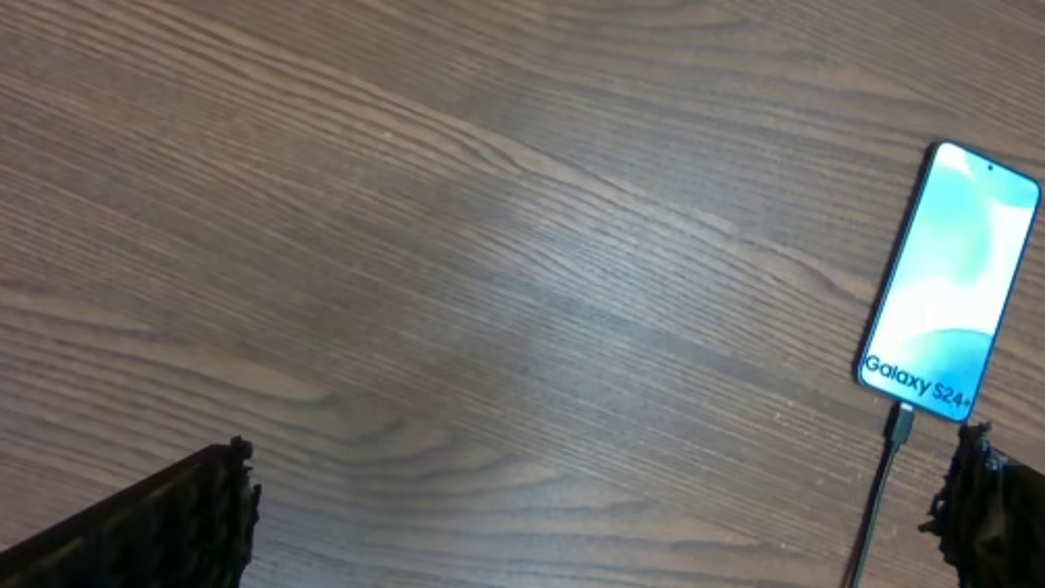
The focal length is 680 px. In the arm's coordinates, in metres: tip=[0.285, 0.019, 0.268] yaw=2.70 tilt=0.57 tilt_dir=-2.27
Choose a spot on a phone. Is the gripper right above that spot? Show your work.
Phone: at (950, 283)
Spot straight below the gripper: (496, 354)
Offset right in the image ≈ 0.266 m
Offset up in the image ≈ 0.041 m
Image right, in the arm's axes = (cos(yaw), sin(yaw)) = (cos(2.70), sin(2.70)) = (-0.904, 0.427)
Image up, in the arm's axes = (-sin(yaw), cos(yaw)) = (-0.427, -0.904)
Move = offset right × image right + offset up × image up = 0.266 × (-0.904, 0.427) + 0.041 × (-0.427, -0.904) = (-0.258, 0.077) m
Goal = tip + move = (0.285, 0.019) + (-0.258, 0.077) = (0.027, 0.096) m
Distance to move = √((-0.258)² + 0.077²) = 0.269 m
Lined up (within 0.02 m)? 0.269 ≥ 0.02, so no
